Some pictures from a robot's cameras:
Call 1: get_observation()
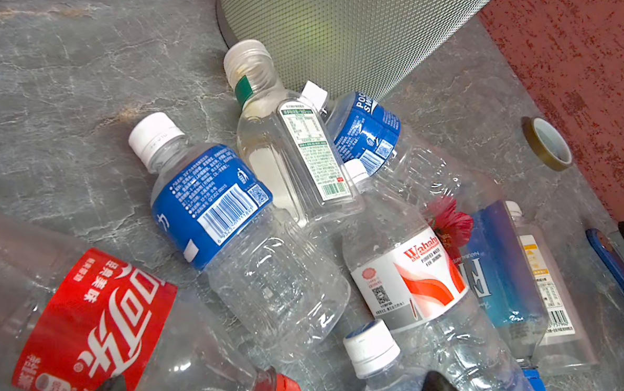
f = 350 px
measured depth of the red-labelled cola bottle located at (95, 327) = 13.5 centimeters
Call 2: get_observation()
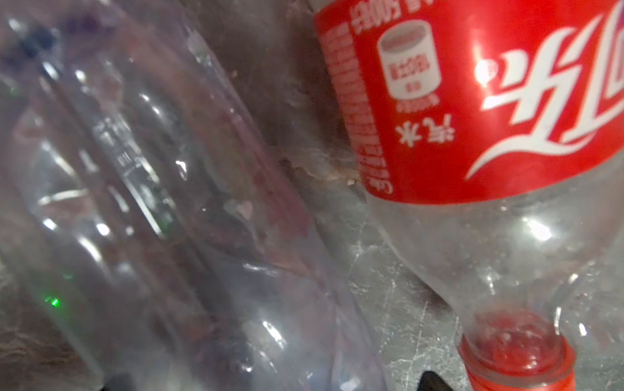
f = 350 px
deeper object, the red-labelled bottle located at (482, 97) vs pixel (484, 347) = pixel (484, 347)
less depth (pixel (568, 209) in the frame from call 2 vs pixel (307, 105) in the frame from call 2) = pixel (568, 209) in the frame from call 2
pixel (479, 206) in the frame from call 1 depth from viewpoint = 33.8 centimeters
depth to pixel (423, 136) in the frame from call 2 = 7.6 centimeters
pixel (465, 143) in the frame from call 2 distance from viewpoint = 7.3 centimeters
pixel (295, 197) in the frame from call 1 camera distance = 23.6 centimeters
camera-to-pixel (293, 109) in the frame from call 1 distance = 25.9 centimeters
